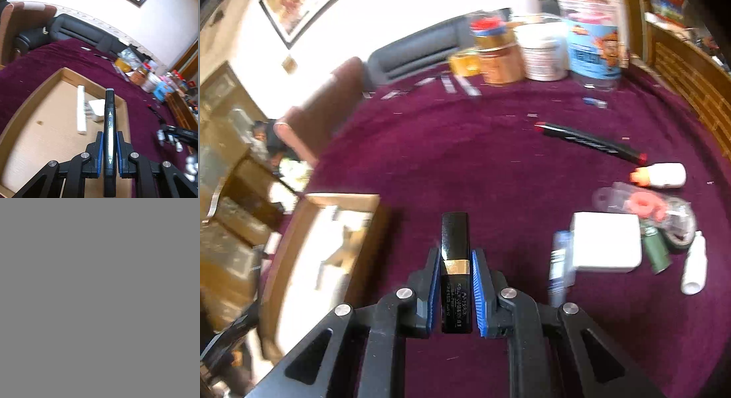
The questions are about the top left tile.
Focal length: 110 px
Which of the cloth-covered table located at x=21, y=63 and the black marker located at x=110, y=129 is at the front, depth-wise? black marker
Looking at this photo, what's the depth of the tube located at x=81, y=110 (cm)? 23.2
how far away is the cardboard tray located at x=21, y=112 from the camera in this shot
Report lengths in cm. 13.9
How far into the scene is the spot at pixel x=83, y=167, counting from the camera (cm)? 6.3
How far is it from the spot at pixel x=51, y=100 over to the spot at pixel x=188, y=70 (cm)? 180.7
